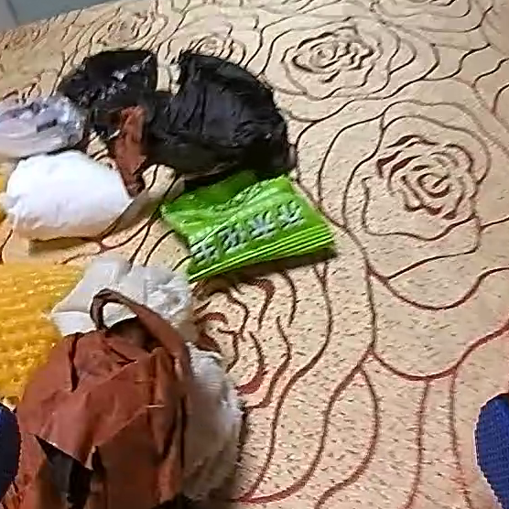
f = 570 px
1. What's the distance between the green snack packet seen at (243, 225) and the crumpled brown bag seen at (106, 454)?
123 mm.
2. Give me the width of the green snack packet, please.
55 mm.
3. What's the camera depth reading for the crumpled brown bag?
112 mm.
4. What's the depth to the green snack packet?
219 mm.
